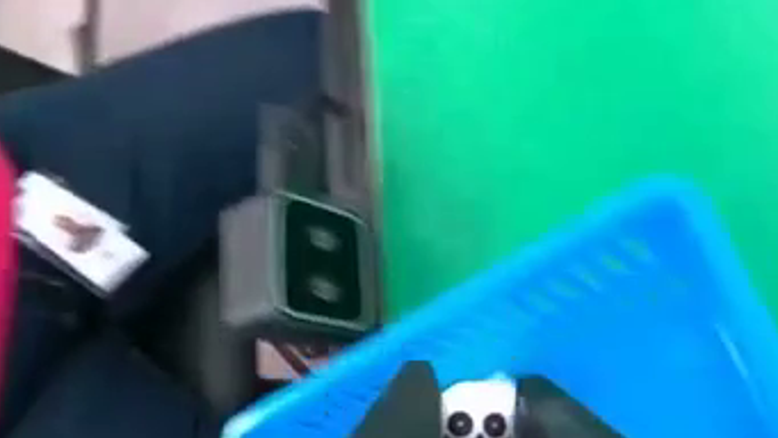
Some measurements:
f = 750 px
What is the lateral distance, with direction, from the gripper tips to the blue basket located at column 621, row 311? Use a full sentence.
To line the gripper up with the blue basket located at column 621, row 311, it needs to move 49 millimeters to the right.
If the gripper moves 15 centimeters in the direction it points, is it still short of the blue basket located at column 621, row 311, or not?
Nope.
